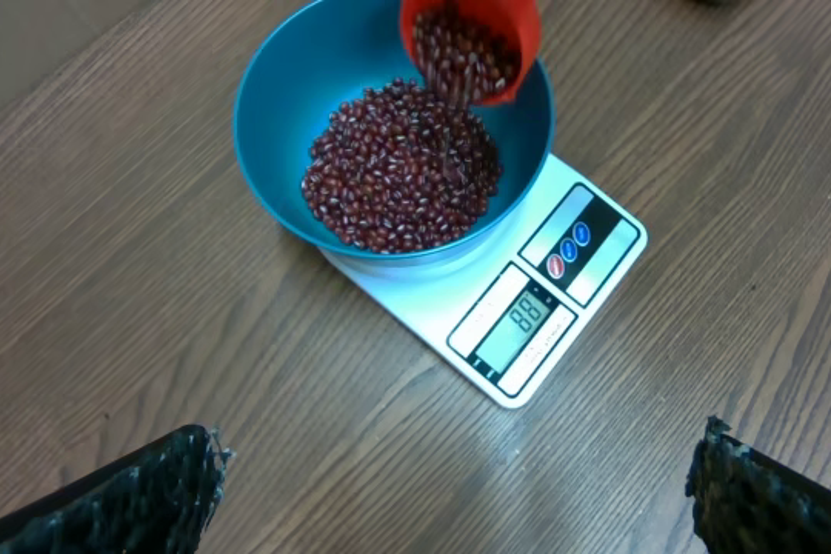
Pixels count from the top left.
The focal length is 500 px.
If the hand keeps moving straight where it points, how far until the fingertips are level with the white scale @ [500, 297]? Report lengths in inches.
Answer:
The white scale @ [500, 297] is 8.1 inches ahead.
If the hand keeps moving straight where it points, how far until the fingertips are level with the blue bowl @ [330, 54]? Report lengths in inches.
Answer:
The blue bowl @ [330, 54] is 10.3 inches ahead.
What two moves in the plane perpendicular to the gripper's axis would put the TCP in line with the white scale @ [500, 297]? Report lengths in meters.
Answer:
To line the gripper up with the white scale @ [500, 297] in its own frame, it should move 0.025 meters right and 0.076 meters down.
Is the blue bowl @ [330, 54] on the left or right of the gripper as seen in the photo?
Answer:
I'd say left.
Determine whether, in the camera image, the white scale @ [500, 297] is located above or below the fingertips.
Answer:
In the camera image, the white scale @ [500, 297] is above the fingertips.
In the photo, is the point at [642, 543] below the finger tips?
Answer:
Yes.
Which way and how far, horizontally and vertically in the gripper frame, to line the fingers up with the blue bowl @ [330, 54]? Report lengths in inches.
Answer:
To center the blue bowl @ [330, 54] on the tool axis, the gripper moves 3.1 inches left and 2.4 inches up.
